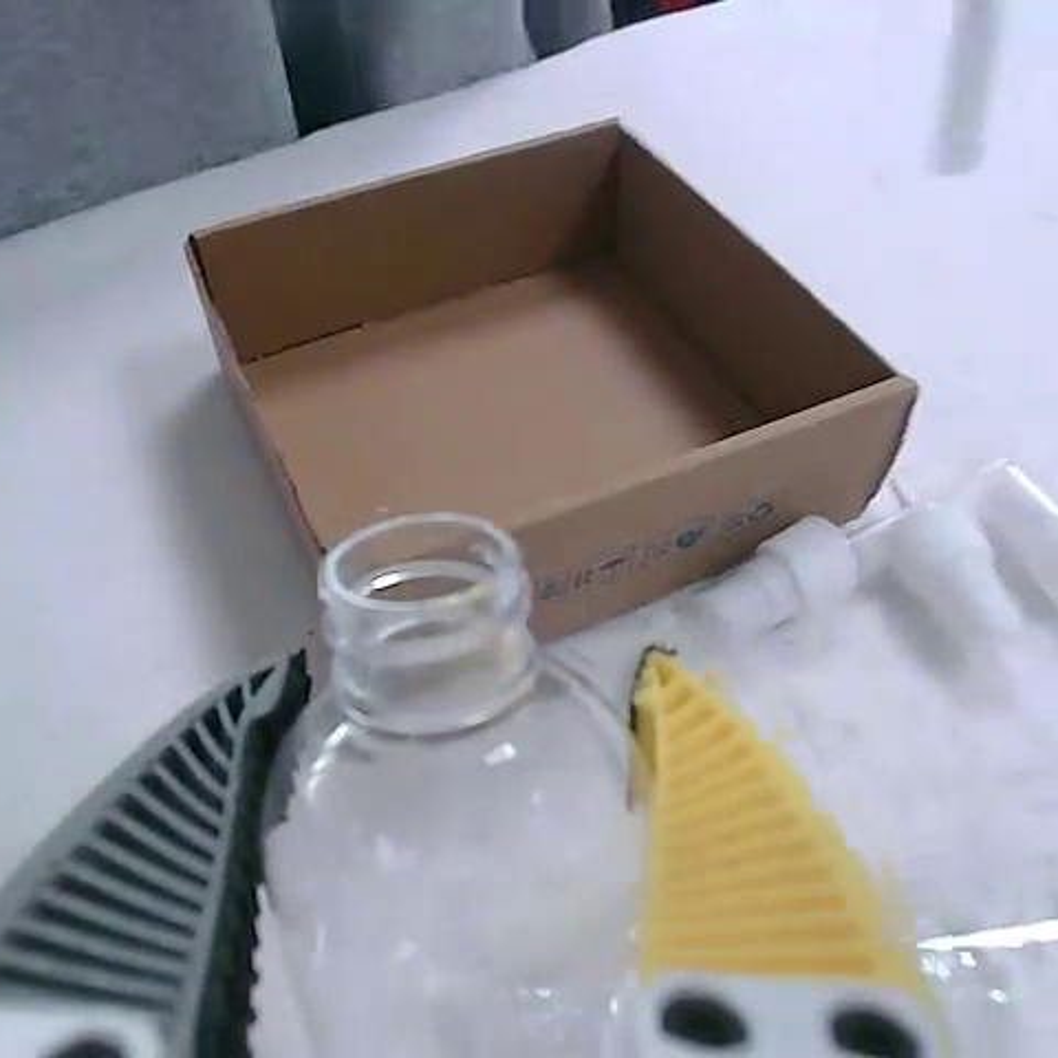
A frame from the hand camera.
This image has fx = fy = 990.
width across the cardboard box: 0.17 m
